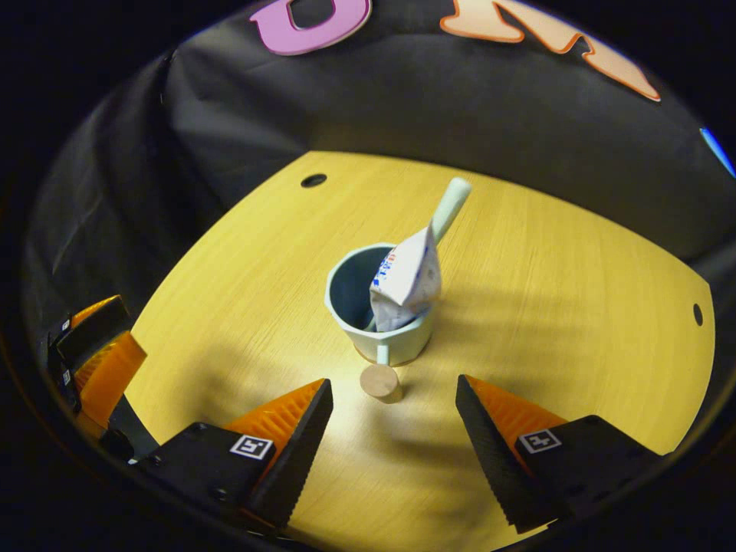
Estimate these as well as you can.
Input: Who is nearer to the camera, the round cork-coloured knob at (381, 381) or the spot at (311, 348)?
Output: round cork-coloured knob at (381, 381)
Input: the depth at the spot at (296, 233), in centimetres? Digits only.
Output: 43.0
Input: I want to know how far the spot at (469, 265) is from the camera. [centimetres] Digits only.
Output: 32.8
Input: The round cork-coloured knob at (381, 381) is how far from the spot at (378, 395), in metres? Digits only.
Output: 0.013
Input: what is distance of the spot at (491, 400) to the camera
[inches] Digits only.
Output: 3.9
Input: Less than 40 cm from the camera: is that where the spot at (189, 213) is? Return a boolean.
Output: false
